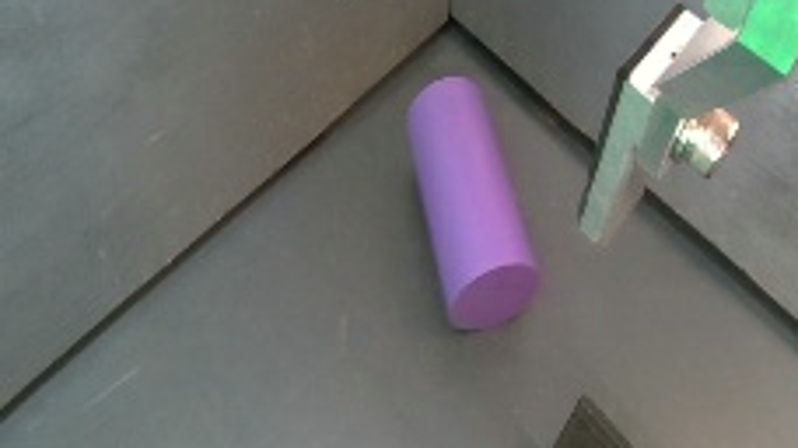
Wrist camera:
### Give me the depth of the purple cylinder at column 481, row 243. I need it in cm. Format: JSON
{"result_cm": 27.4}

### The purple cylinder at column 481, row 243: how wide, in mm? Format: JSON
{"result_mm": 46}

